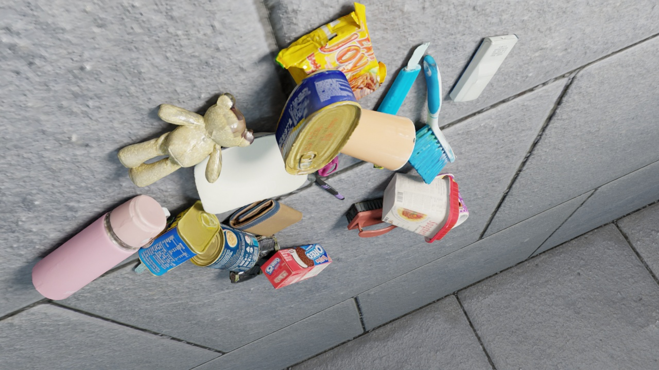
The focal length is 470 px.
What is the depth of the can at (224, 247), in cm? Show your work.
Edge pixels: (190, 259), (257, 259)
Real size ≈ 11.5 cm
Apparent size = 257 − 190 = 67 px
Depth = focal length × real size / apparent size = 470 × 11.5 / 67 = 80.7 cm
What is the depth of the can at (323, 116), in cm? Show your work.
Edge pixels: (344, 74), (287, 171)
Real size ≈ 13.0 cm
Apparent size = √((344 − 287)² + (171 − 74)²) = 113 px
Depth = focal length × real size / apparent size = 470 × 13.0 / 113 = 54.1 cm
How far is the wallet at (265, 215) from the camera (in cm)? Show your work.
Edge pixels: (228, 222), (301, 213)
Real size ≈ 12.9 cm
Apparent size = √((301 − 228)² + (222 − 213)²) = 74 px
Depth = focal length × real size / apparent size = 470 × 12.9 / 74 = 81.9 cm
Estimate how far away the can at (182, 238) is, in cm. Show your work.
Edge pixels: (137, 273), (206, 212)
Real size ≈ 13.4 cm
Apparent size = √((206 − 137)² + (273 − 212)²) = 92 px
Depth = focal length × real size / apparent size = 470 × 13.4 / 92 = 68.5 cm
